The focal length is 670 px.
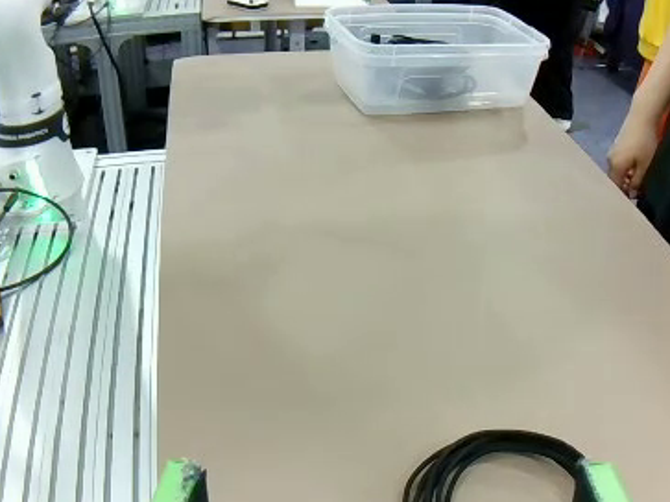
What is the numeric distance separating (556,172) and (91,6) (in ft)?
5.240

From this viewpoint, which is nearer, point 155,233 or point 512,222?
point 512,222

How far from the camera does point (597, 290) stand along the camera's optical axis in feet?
2.208

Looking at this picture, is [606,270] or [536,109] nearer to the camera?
[606,270]

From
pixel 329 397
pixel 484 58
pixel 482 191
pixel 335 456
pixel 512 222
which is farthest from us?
pixel 484 58

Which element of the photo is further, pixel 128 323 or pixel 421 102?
pixel 421 102

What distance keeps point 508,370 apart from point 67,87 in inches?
95.63

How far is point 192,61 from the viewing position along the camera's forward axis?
3.767ft

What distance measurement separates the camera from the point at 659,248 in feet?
2.444

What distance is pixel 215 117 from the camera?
3.177 feet

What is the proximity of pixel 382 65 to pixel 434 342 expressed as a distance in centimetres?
46.9

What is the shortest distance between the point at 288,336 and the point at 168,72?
7.923 feet

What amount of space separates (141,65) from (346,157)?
1.844 m

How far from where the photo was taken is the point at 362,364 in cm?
57.9

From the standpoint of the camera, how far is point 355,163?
34.03 inches

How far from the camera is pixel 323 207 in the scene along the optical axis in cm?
77.7

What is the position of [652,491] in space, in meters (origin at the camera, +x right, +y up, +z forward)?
(0.254, -0.190, 0.469)

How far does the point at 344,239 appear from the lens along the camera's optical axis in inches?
28.69

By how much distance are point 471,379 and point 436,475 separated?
0.118 m

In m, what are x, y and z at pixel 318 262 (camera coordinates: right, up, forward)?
(-0.017, -0.012, 0.691)

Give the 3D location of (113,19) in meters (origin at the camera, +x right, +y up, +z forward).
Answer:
(-0.688, 0.724, 1.917)

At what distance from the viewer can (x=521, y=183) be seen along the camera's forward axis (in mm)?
842

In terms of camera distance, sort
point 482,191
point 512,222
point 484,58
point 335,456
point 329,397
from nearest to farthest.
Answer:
point 335,456
point 329,397
point 512,222
point 482,191
point 484,58
